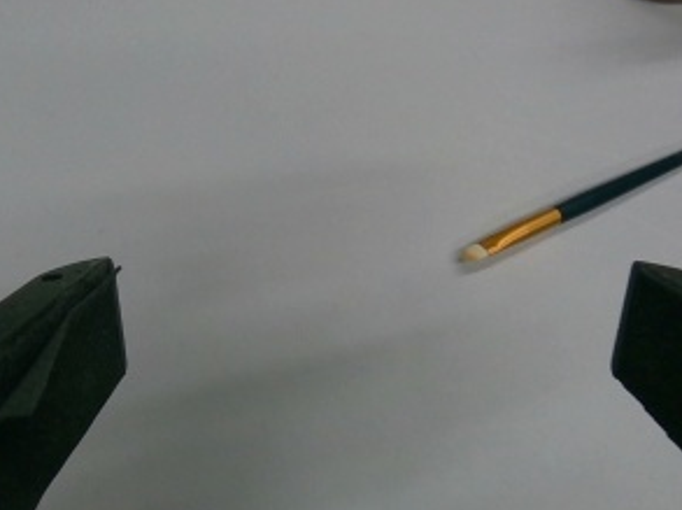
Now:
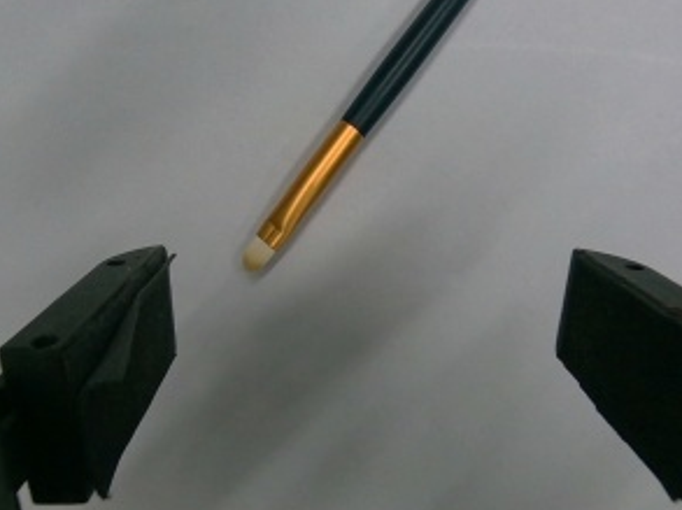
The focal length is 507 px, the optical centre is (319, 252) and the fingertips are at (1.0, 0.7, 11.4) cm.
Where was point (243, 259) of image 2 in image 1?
[460, 254]
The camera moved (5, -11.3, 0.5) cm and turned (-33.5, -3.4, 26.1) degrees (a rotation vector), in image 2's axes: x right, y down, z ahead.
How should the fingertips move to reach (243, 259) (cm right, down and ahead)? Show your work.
Same point in image 1: (460, 254)
Lens distortion: small
Corrected for the turn = (460, 254) rotated by (33.5, 3.4, -26.1) degrees = (434, -169)
Parallax in y = -169 − 259 = -428 px
Pixels from centre = -169 − 252 = -421 px
Depth = (focal length × move down − pixels from centre × move ahead) ÷ parallax = (507 × (-11.3) − (-421) × 0.5) ÷ (-428) = (-5729.1 − (-210.5)) ÷ (-428) = -5518.6 ÷ (-428) = 12.9 cm
Right of the camera = (x − centre x) × depth ÷ focal length = (243 − 319) × 12.9 ÷ 507 = -1.9 cm
Down from the camera = (y − centre y) × depth ÷ focal length = (259 − 252) × 12.9 ÷ 507 = 0.2 cm
From the fingertips = (right, down, depth) − fingertips = (-1.9, 0.2, 12.9) − (1.0, 0.7, 11.4) = (-2.9, -0.5, 1.5) cm
Between the fingers? no
